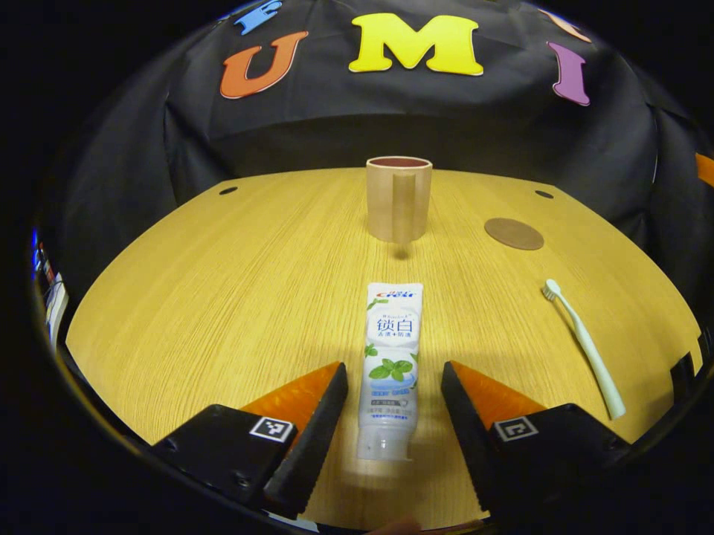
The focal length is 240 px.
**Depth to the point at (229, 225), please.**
Somewhere near 36.9 centimetres.

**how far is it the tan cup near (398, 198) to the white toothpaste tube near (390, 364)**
approx 17.1 centimetres

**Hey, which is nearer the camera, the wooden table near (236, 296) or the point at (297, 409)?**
The point at (297, 409) is nearer the lens.

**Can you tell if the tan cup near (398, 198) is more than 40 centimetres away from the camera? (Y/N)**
N

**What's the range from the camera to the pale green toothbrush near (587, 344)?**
It's 12.2 centimetres away.

